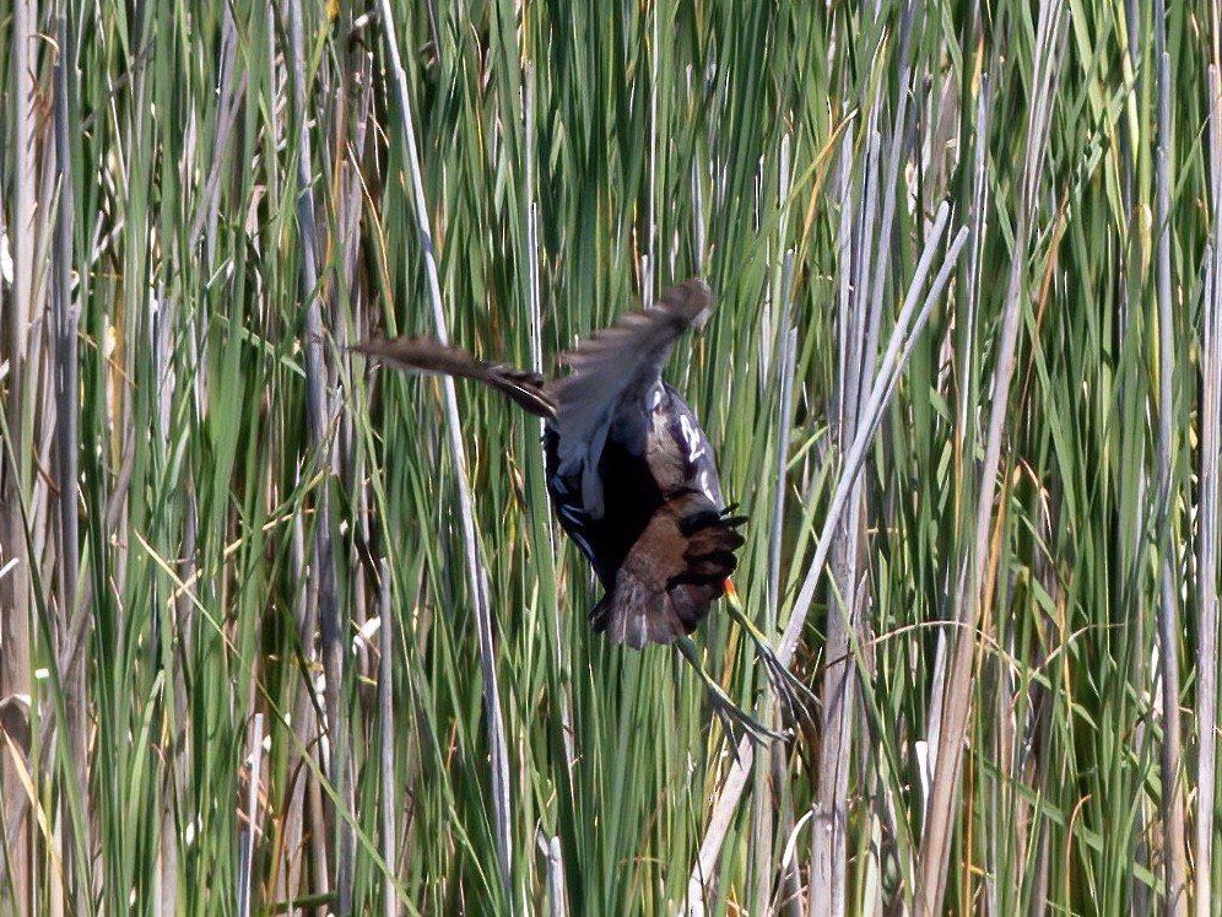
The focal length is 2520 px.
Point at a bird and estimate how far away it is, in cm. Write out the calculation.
Pixel: (633, 480)
Opposite edges: (562, 357), (773, 737)
Size in the image = sqrt((773 - 562)^2 + (737 - 357)^2) = 435 px
Actual size: about 32.0 cm
Distance = focal length * actual size / size in the image = 2520 * 32.0 / 435 = 185.4 cm
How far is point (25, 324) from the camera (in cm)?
206.4
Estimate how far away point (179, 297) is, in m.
2.03
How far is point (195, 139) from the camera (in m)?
2.06
